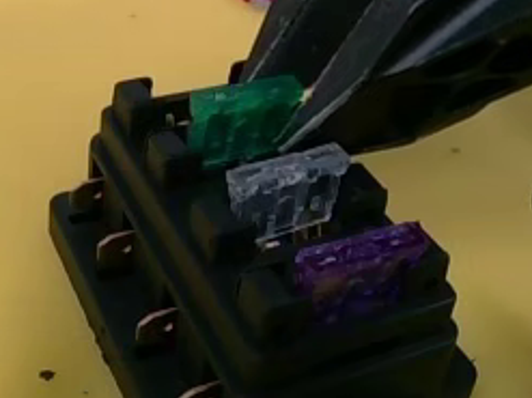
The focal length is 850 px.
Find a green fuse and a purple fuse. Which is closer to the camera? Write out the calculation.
Green fuse: at (240, 119), depth ≈ 13.0 cm
Purple fuse: at (354, 276), depth ≈ 10.8 cm
Comparison: 10.8 < 13.0
Closer to the camera: purple fuse
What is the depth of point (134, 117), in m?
0.14
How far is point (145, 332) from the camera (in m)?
0.12
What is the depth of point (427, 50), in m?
0.12
